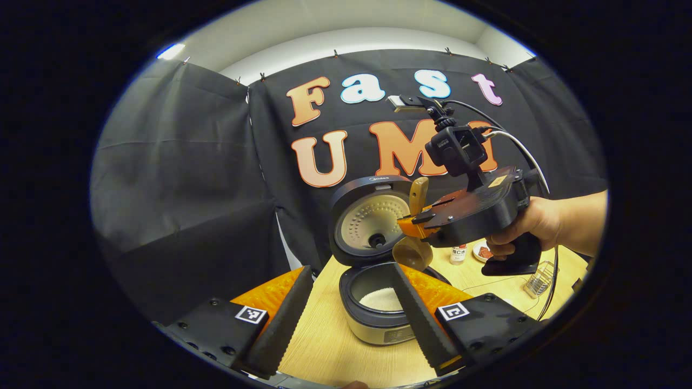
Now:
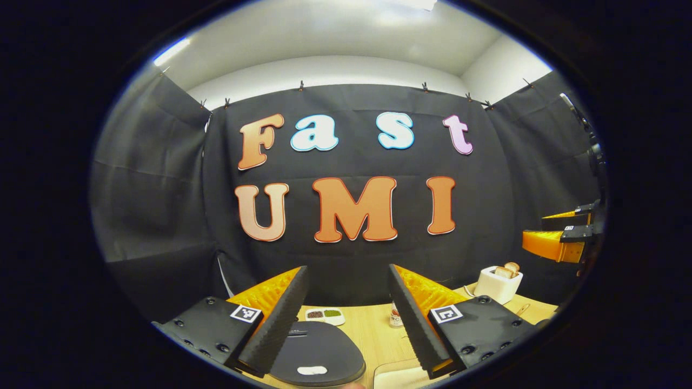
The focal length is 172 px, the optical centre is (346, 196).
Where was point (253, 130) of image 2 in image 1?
[301, 92]
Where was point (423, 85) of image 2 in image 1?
[446, 49]
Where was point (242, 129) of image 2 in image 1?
[288, 94]
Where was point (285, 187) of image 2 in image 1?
[344, 133]
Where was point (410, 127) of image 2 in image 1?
[445, 81]
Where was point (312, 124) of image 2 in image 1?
[357, 81]
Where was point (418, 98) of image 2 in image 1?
[445, 59]
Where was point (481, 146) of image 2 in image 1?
[509, 100]
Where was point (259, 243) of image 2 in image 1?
[320, 190]
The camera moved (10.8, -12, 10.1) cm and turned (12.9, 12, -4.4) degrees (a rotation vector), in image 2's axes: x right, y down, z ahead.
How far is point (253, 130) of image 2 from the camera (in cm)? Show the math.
In image 1: (301, 92)
Lens distortion: too large to triangulate
Depth by eye ≈ 78.8 cm
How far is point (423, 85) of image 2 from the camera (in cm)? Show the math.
In image 1: (446, 49)
Lens distortion: too large to triangulate
Depth by eye ≈ 78.1 cm
